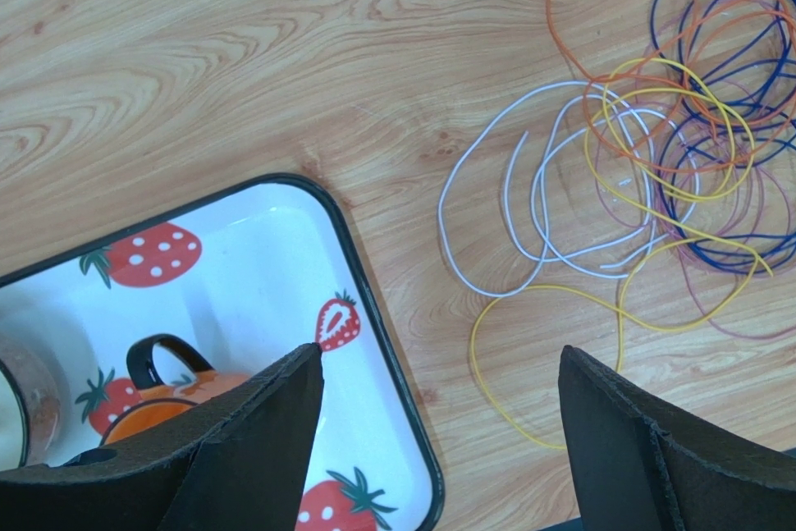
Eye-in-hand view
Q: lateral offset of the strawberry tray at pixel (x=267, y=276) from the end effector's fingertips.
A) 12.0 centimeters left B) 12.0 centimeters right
A
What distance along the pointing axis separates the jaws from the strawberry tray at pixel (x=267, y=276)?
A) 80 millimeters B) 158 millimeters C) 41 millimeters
B
